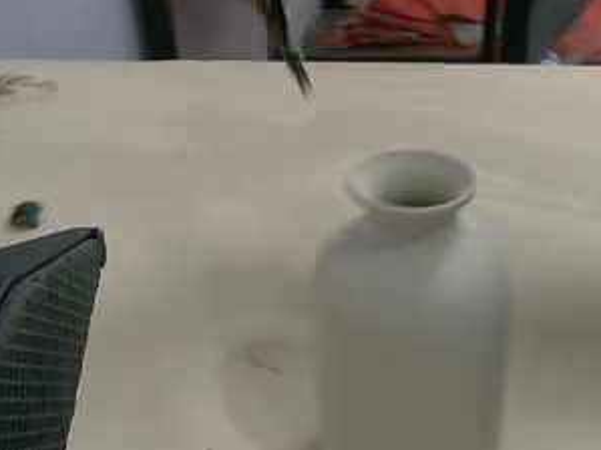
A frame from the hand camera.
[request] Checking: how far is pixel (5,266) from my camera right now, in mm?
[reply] The depth of pixel (5,266) is 85 mm.
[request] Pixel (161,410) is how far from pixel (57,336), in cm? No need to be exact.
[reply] Measured in 3D, the distance from pixel (57,336) to pixel (161,410) is 29 cm.
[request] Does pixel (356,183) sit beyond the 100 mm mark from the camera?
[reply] Yep.
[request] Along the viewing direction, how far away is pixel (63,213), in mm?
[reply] The depth of pixel (63,213) is 526 mm.
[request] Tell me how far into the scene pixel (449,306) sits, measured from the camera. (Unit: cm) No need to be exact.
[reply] The depth of pixel (449,306) is 26 cm.
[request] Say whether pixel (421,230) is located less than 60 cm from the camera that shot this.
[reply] Yep.
